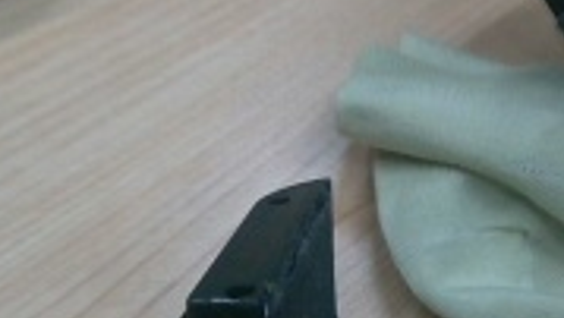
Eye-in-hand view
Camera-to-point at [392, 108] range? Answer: Approximately 14.0 cm.
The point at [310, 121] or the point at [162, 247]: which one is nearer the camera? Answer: The point at [162, 247] is nearer the lens.
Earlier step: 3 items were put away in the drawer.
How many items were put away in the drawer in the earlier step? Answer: 3 items were put away in the drawer.
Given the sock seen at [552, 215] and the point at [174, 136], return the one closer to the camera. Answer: Looks like the sock seen at [552, 215].
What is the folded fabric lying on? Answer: A light wood-grain surface
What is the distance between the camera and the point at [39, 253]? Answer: Depth: 14.2 cm.
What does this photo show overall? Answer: A pale green piece of fabric, folded over on itself and possibly a sock, lies on a light wood-grain surface. A black gripper finger reaches in from the bottom, and another dark part shows at the top right corner. The picture is rather blurry.
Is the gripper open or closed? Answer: Open
